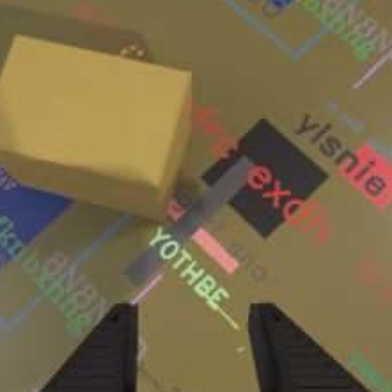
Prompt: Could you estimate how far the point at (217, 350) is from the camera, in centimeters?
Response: 22.5 cm

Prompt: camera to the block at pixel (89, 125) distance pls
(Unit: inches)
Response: 7.5 in

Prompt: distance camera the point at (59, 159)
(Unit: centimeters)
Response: 18.7 cm

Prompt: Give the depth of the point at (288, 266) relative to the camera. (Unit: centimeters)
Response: 23.5 cm

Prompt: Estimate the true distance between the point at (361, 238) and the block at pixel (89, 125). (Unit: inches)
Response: 5.0 in

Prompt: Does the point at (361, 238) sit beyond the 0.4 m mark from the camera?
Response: nope

